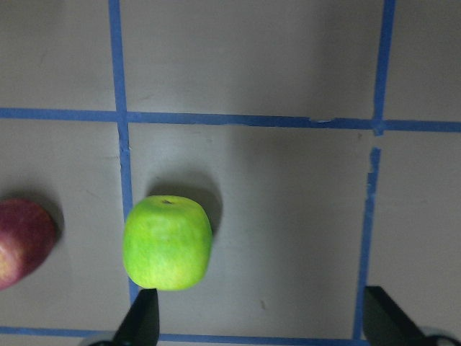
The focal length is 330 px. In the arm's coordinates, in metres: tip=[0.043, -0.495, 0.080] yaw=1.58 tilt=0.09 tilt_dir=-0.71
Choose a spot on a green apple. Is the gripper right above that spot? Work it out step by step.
Green apple: pixel (168, 244)
Spot straight below the gripper: (256, 216)
Offset right in the picture ≈ -0.068 m
Offset up in the picture ≈ -0.013 m
Picture right, in the arm's axes = (cos(yaw), sin(yaw)) = (cos(1.58), sin(1.58)) = (-0.009, 1.000)
Picture up, in the arm's axes = (-sin(yaw), cos(yaw)) = (-1.000, -0.009)
Move = offset right × picture right + offset up × picture up = -0.068 × (-0.009, 1.000) + (-0.013) × (-1.000, -0.009) = (0.014, -0.068) m
Goal = tip + move = (0.043, -0.495) + (0.014, -0.068) = (0.057, -0.563) m
Length of the move = √(0.014² + (-0.068)²) = 0.069 m
Lined up (within 0.02 m)? 0.069 ≥ 0.02, so no
